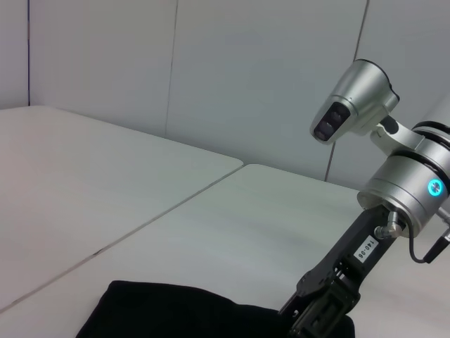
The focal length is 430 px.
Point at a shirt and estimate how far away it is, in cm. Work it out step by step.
Position in the image: (162, 314)
Edge pixels: (95, 309), (272, 309)
Size in pixels = 272 - 95 = 177 px
Real size ≈ 16.8 cm
Distance from the camera = focal length × real size / size in pixels = 430 × 16.8 / 177 = 40.8 cm
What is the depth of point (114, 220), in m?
0.57
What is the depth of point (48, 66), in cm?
105.2
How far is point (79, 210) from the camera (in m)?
0.58
